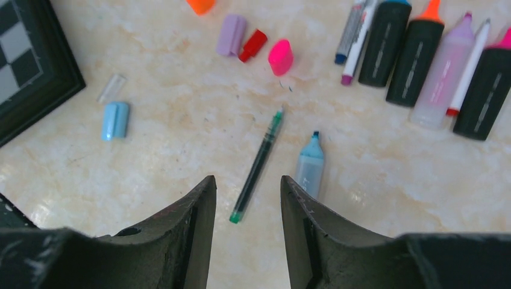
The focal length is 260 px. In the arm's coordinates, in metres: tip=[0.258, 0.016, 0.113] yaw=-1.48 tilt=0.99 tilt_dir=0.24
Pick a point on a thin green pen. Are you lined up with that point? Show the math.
Thin green pen: at (243, 198)
Where the gripper would land if lowered straight down: (274, 178)
Error right in the picture ~ -0.031 m
Error up in the picture ~ -0.020 m
Picture right, in the arm's axes = (cos(yaw), sin(yaw)) = (cos(-1.48), sin(-1.48)) = (0.091, -0.996)
Picture up, in the arm's axes = (-sin(yaw), cos(yaw)) = (0.996, 0.091)
Move = error right * picture right + error up * picture up = -0.031 * (0.091, -0.996) + (-0.020) * (0.996, 0.091) = (-0.023, 0.029) m
Target = tip + move = (0.258, 0.016) + (-0.023, 0.029) = (0.235, 0.045) m
Distance to move = sqrt((-0.023)**2 + 0.029**2) = 0.037 m
Lined up (within 0.02 m)? 0.037 >= 0.02, so no
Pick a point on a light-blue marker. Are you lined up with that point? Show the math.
Light-blue marker: at (311, 161)
Where the gripper would land if lowered straight down: (274, 178)
Error right in the picture ~ 0.035 m
Error up in the picture ~ 0.016 m
Picture right, in the arm's axes = (cos(yaw), sin(yaw)) = (cos(-1.48), sin(-1.48)) = (0.091, -0.996)
Picture up, in the arm's axes = (-sin(yaw), cos(yaw)) = (0.996, 0.091)
Move = error right * picture right + error up * picture up = 0.035 * (0.091, -0.996) + 0.016 * (0.996, 0.091) = (0.019, -0.033) m
Target = tip + move = (0.258, 0.016) + (0.019, -0.033) = (0.277, -0.017) m
Distance to move = sqrt(0.019**2 + (-0.033)**2) = 0.038 m
Lined up (within 0.02 m)? 0.038 >= 0.02, so no
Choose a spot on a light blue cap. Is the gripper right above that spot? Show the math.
Light blue cap: at (115, 115)
Where the gripper would land if lowered straight down: (274, 178)
Error right in the picture ~ -0.173 m
Error up in the picture ~ 0.067 m
Picture right, in the arm's axes = (cos(yaw), sin(yaw)) = (cos(-1.48), sin(-1.48)) = (0.091, -0.996)
Picture up, in the arm's axes = (-sin(yaw), cos(yaw)) = (0.996, 0.091)
Move = error right * picture right + error up * picture up = -0.173 * (0.091, -0.996) + 0.067 * (0.996, 0.091) = (0.051, 0.178) m
Target = tip + move = (0.258, 0.016) + (0.051, 0.178) = (0.309, 0.194) m
Distance to move = sqrt(0.051**2 + 0.178**2) = 0.185 m
Lined up (within 0.02 m)? 0.185 >= 0.02, so no
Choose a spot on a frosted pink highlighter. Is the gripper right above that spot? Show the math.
Frosted pink highlighter: at (281, 57)
Where the gripper would land if lowered straight down: (274, 178)
Error right in the picture ~ 0.011 m
Error up in the picture ~ 0.106 m
Picture right, in the arm's axes = (cos(yaw), sin(yaw)) = (cos(-1.48), sin(-1.48)) = (0.091, -0.996)
Picture up, in the arm's axes = (-sin(yaw), cos(yaw)) = (0.996, 0.091)
Move = error right * picture right + error up * picture up = 0.011 * (0.091, -0.996) + 0.106 * (0.996, 0.091) = (0.107, -0.001) m
Target = tip + move = (0.258, 0.016) + (0.107, -0.001) = (0.365, 0.015) m
Distance to move = sqrt(0.107**2 + (-0.001)**2) = 0.107 m
Lined up (within 0.02 m)? 0.107 >= 0.02, so no
